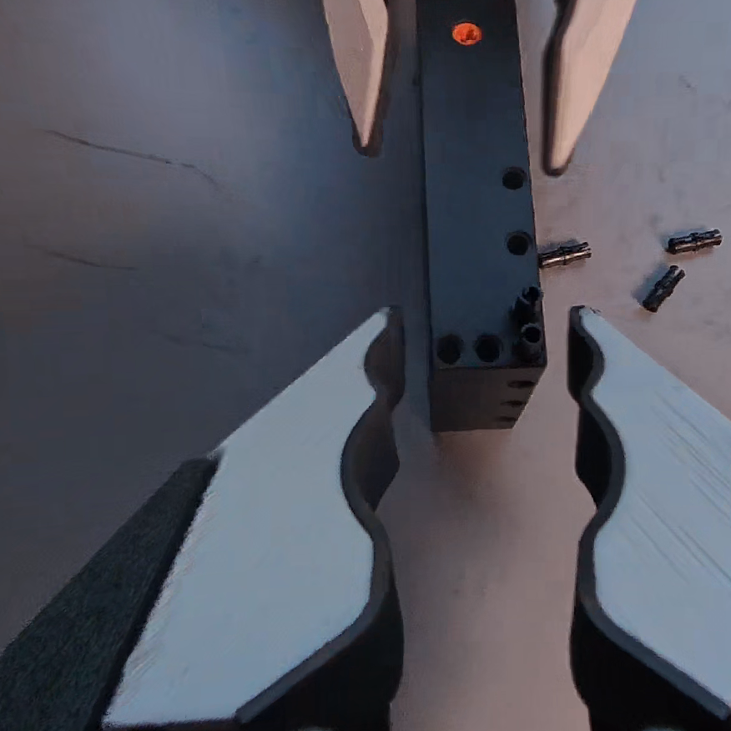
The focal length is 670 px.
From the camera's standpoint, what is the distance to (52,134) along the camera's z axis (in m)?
0.23

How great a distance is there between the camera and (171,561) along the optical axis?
8.3cm

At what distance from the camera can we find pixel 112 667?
7.2 centimetres

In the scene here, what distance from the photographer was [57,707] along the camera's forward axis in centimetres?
6.9

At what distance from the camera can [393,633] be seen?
0.242 feet

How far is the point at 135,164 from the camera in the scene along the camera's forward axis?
0.734 feet

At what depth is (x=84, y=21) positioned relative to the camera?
0.24m

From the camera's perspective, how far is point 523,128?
151 millimetres

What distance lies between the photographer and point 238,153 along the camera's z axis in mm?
222
